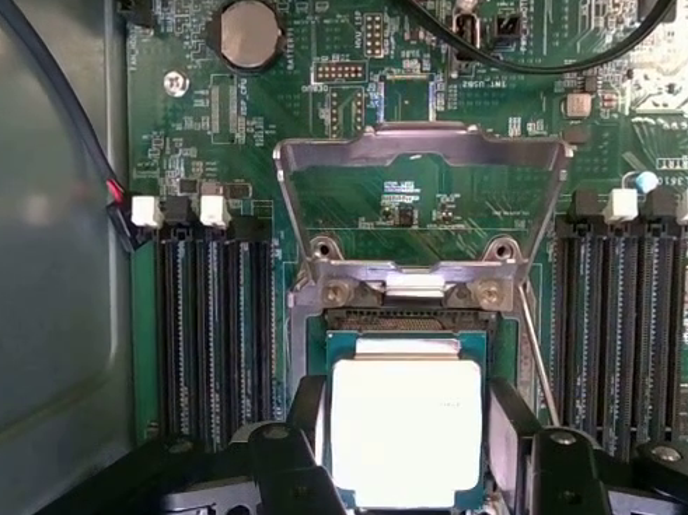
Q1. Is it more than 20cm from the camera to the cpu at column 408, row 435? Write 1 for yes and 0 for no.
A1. 0

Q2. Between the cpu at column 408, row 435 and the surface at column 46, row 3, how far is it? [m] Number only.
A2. 0.14

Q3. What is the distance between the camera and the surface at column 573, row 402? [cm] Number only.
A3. 17

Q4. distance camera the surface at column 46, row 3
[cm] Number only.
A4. 14

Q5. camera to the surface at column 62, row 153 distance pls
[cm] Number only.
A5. 15

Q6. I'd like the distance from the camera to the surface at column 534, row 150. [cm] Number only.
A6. 11

